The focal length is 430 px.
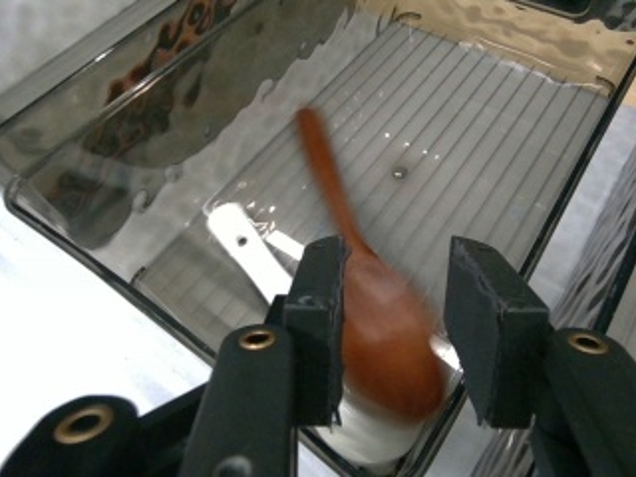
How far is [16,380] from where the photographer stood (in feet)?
0.646

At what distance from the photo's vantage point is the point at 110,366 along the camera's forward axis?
0.194 m

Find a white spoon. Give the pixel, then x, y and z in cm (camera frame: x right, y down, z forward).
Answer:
(251, 247), at (-3.2, 0.4, 21.4)

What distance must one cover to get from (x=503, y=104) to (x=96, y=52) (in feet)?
0.898

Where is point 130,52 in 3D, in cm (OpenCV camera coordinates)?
(-7.9, -7.9, 18.9)

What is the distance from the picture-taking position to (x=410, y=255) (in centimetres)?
20.1

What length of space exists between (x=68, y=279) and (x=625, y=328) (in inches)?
10.07

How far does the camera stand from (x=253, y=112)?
8.93 inches

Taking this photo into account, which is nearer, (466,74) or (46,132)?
(46,132)

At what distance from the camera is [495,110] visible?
24.1 cm

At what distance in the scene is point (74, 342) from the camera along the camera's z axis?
202mm

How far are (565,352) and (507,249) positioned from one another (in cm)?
14.4

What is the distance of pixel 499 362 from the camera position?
0.222 ft

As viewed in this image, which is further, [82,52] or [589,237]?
[82,52]

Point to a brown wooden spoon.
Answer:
[370,299]

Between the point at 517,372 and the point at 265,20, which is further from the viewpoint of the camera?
the point at 265,20

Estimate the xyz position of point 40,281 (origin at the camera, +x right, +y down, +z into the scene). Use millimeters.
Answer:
(-135, 21, 222)

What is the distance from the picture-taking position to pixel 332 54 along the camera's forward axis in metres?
0.258

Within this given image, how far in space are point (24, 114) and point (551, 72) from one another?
26.9cm
